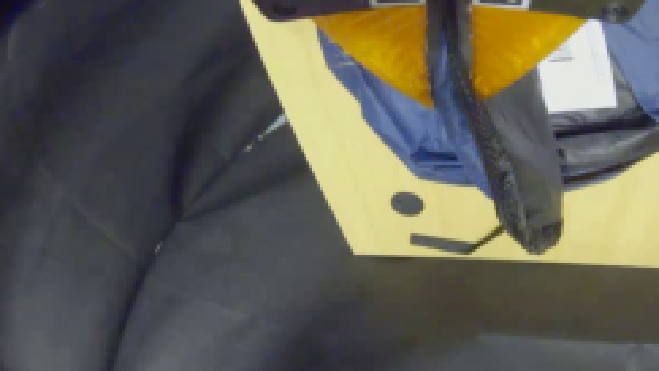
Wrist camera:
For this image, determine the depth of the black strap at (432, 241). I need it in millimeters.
It's roughly 633 millimeters from the lens.
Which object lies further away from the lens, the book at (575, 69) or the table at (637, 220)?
The table sits farther back.
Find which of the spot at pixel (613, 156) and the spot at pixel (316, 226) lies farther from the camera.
The spot at pixel (316, 226) is the more distant one.
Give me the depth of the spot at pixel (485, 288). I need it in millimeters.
I'd estimate 561 millimeters.
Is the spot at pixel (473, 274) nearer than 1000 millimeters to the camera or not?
Yes.
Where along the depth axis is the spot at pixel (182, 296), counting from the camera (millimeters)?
668 millimeters, roughly.
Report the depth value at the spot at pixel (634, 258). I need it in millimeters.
The spot at pixel (634, 258) sits about 482 millimeters away.
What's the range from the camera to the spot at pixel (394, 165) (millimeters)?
It's about 537 millimeters away.
